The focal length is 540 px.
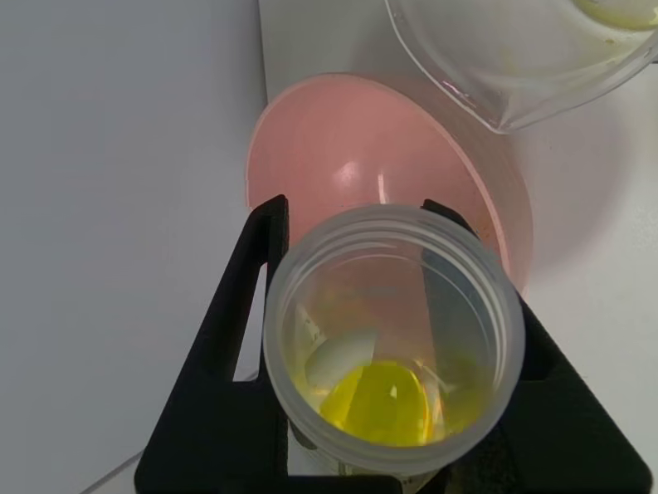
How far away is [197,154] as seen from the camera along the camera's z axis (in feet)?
1.077

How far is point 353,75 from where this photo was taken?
0.203 meters

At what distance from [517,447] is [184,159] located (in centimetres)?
28.7

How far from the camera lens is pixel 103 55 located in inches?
10.44

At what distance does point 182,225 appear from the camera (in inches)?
13.24

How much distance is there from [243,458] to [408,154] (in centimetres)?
22.7

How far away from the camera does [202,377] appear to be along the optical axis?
7.9 centimetres

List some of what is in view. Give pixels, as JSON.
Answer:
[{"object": "beaker", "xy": [558, 15]}]

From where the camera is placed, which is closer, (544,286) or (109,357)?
(544,286)

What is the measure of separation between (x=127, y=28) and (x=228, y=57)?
67 mm

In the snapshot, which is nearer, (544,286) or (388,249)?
(388,249)

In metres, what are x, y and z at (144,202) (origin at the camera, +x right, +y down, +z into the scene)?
(-0.109, -0.026, 0.311)

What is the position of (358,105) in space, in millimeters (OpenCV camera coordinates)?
(14, -68, 255)

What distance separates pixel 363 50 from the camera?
28.5 cm

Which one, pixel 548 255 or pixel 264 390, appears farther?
pixel 548 255

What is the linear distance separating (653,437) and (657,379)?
0.035 m

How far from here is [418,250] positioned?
8.9 centimetres

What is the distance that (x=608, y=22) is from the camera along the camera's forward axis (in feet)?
0.668
